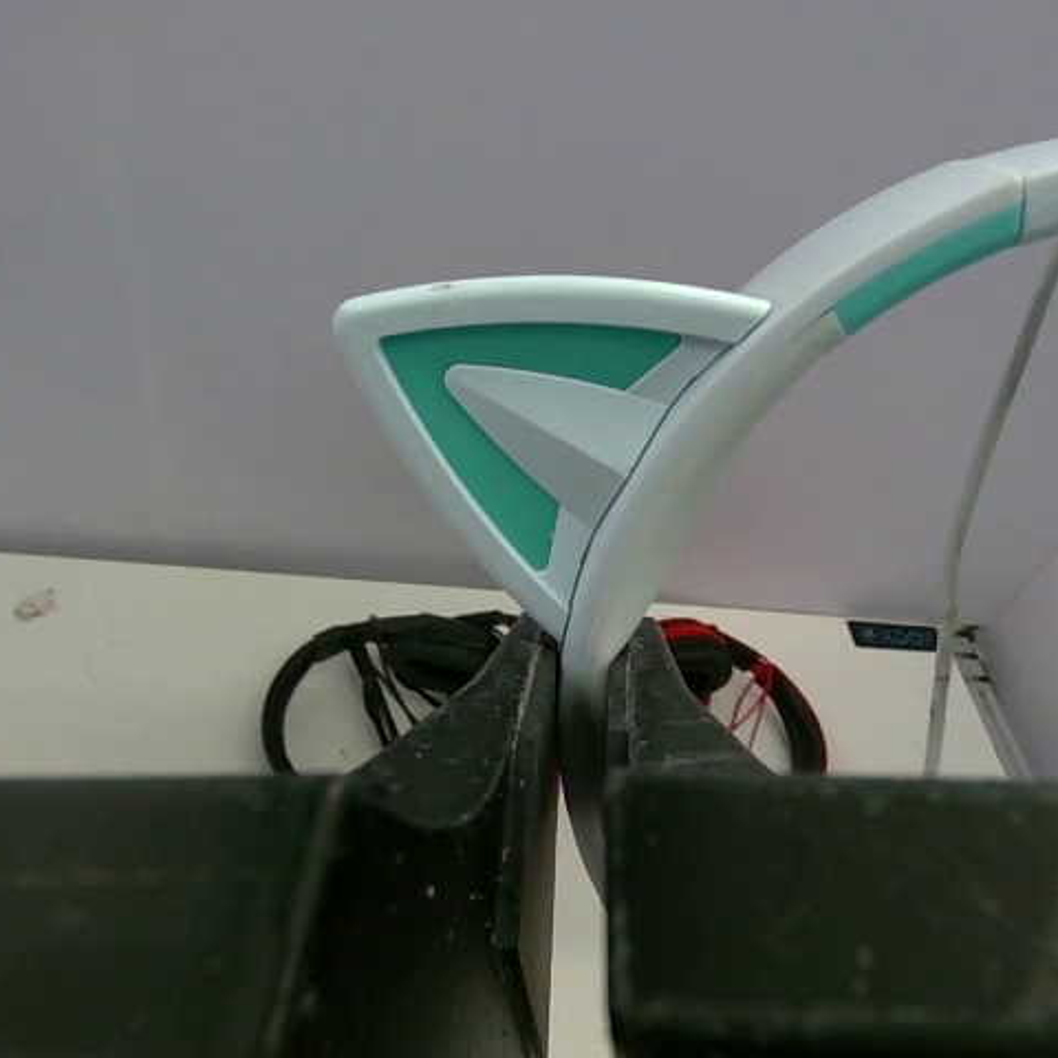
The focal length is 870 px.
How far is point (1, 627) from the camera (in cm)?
64.2
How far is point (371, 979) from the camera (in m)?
0.046
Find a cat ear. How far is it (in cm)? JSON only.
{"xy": [516, 375], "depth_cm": 10.8}
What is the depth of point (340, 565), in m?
0.754
